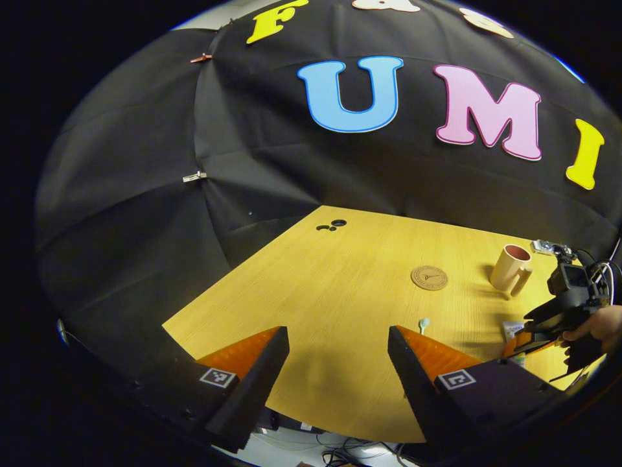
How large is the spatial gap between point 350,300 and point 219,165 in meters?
0.65

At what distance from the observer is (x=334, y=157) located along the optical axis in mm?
649

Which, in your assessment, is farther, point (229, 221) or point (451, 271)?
point (229, 221)

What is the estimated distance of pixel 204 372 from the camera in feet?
0.23

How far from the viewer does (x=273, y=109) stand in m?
0.59

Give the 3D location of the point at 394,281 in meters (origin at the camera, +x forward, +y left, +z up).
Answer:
(0.407, -0.176, -0.116)

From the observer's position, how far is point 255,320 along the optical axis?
340mm

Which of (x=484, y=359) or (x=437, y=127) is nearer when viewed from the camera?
(x=484, y=359)

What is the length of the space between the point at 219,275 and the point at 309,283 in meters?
0.48

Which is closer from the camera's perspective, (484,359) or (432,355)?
(432,355)

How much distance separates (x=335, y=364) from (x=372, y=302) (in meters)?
0.16

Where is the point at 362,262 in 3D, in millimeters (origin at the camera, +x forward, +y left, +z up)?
(485, -123, -79)

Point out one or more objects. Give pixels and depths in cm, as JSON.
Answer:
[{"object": "cup", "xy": [511, 268], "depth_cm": 27.5}]

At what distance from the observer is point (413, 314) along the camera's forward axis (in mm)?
314

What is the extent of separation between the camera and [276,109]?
58.6 cm

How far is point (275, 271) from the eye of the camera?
1.571 feet

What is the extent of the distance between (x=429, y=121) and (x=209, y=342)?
2.557 feet

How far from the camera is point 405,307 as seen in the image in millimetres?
335
